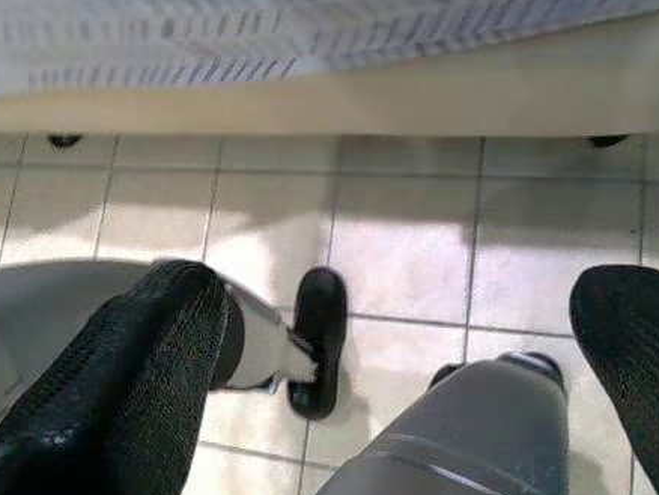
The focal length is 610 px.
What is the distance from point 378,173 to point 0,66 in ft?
1.36

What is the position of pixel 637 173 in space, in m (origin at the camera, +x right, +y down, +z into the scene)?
(0.329, -0.079, 0.630)

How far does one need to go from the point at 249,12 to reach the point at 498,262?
1.254 feet

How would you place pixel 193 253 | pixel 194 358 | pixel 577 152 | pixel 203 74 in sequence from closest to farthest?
pixel 194 358
pixel 203 74
pixel 577 152
pixel 193 253

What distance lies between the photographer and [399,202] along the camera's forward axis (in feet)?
2.38

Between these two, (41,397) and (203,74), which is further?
(203,74)

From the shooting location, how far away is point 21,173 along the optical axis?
966mm

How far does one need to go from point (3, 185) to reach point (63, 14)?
0.57m

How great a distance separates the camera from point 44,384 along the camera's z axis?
0.224ft

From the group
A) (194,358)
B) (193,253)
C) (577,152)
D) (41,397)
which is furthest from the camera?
(193,253)

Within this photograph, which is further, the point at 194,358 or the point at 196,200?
the point at 196,200

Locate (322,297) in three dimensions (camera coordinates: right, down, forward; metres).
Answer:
(-0.007, 0.058, 0.705)

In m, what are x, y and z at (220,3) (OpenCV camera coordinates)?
(-0.079, -0.178, 0.447)

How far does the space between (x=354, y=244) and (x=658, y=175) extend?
0.35 meters

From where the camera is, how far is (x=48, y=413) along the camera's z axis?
64mm

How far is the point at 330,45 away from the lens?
47.1 cm

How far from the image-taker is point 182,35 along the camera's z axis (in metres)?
0.50

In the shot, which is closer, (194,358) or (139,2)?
(194,358)

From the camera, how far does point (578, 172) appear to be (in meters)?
0.65

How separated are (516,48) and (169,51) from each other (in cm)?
29.1

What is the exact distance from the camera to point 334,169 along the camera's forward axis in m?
0.76

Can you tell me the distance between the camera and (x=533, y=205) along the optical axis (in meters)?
0.67
